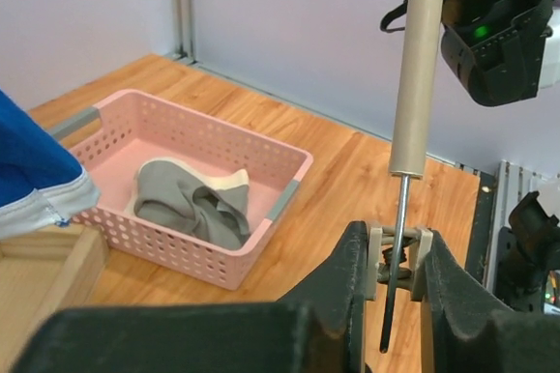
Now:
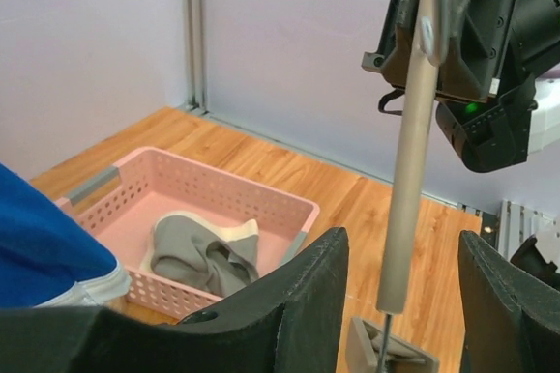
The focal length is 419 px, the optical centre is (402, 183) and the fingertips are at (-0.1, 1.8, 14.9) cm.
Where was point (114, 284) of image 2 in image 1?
[80, 194]
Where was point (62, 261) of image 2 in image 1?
[13, 159]
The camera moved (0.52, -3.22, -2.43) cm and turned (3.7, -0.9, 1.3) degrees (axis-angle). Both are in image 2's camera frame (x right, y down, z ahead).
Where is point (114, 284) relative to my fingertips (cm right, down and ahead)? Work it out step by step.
Same point in image 1: (80, 194)
Lens distortion: small
With the camera's turn undone = (80, 194) rotated by (-3.7, 0.9, -1.3) degrees = (90, 228)
Disparity in y = 228 - 284 = -56 px
Pixels from centre = 228 - 183 = 45 px
Depth = (focal length * move down - pixels from centre * move ahead) / disparity = (419 * (-3.22) - 45 * (-2.43)) / (-56) = (-1349.18 - (-109.35)) / (-56) = -1239.83 / (-56) = 22.1 cm
Right of the camera: about -15.4 cm
Down from the camera: about 5.4 cm
From the fingertips = (right, down, depth) - fingertips = (-15.4, 5.4, 22.1) - (-0.1, 1.8, 14.9) = (-15.3, 3.6, 7.2) cm
Would closing now pinch that exact spot? no
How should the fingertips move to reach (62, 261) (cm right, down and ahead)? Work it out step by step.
Same point in image 1: (13, 159)
Lens distortion: small
With the camera's turn undone = (13, 159) rotated by (-3.7, 0.9, -1.3) degrees = (25, 195)
Disparity in y = 195 - 261 = -66 px
Pixels from centre = 195 - 183 = 12 px
Depth = (focal length * move down - pixels from centre * move ahead) / disparity = (419 * (-3.22) - 12 * (-2.43)) / (-66) = (-1349.18 - (-29.16)) / (-66) = -1320.02 / (-66) = 20.0 cm
Right of the camera: about -16.5 cm
Down from the camera: about 3.8 cm
From the fingertips = (right, down, depth) - fingertips = (-16.5, 3.8, 20.0) - (-0.1, 1.8, 14.9) = (-16.4, 2.0, 5.1) cm
Would closing now pinch that exact spot? no
